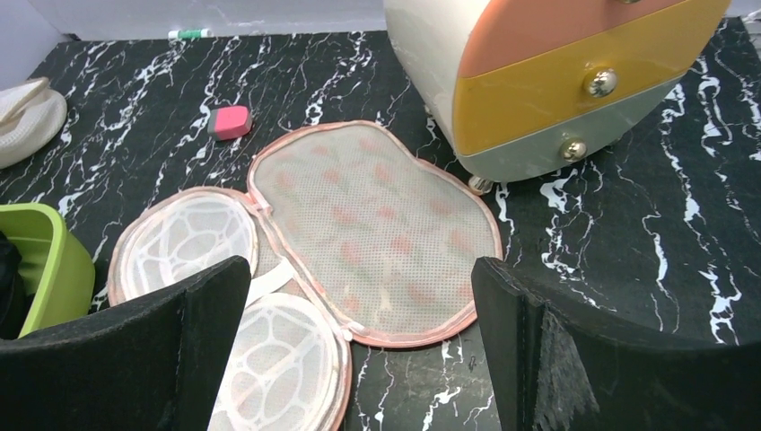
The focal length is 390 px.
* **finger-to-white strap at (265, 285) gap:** 265 mm
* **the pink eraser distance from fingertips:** 431 mm
